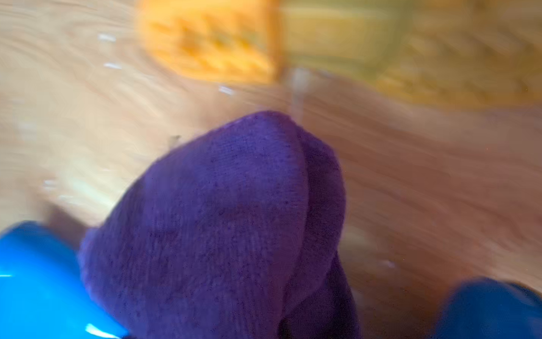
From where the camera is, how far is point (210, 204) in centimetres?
8.7

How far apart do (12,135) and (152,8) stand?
16.2 centimetres

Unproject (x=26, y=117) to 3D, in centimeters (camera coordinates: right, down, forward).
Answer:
(-17.7, -3.4, 17.8)

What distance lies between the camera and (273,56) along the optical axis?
123mm

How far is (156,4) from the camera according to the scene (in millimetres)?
104

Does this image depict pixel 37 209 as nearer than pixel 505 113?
No

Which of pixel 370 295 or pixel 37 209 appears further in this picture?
pixel 37 209

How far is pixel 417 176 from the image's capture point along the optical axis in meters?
0.154

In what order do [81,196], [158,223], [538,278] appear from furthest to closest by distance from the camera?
[81,196] → [538,278] → [158,223]

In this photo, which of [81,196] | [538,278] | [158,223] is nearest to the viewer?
[158,223]

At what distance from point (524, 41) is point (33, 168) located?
0.896ft

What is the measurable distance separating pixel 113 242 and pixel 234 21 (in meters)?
0.088

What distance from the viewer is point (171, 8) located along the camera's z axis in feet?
0.338

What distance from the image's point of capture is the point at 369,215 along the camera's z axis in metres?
0.155

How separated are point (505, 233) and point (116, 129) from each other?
248 mm

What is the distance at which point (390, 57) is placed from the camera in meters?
0.110

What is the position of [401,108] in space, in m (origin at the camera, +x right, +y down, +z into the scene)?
(0.077, -0.033, 0.157)

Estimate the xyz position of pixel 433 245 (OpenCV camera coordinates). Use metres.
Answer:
(0.095, 0.042, 0.151)

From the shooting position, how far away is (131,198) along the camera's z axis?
0.090 metres

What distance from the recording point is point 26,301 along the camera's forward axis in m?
0.153

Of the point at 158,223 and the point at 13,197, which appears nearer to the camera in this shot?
the point at 158,223

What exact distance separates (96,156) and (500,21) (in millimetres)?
215

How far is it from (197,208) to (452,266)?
5.93 inches
